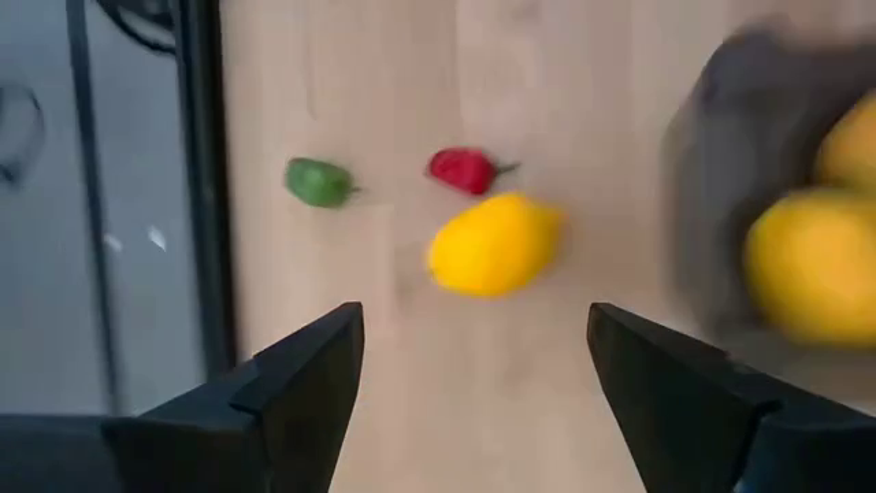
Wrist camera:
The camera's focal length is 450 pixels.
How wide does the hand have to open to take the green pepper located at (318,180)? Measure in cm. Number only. 2.7
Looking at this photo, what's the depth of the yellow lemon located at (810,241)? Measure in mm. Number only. 171
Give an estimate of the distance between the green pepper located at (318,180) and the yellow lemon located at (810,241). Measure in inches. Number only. 9.2
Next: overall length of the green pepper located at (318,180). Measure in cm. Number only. 4.0
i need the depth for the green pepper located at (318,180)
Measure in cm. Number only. 25.3
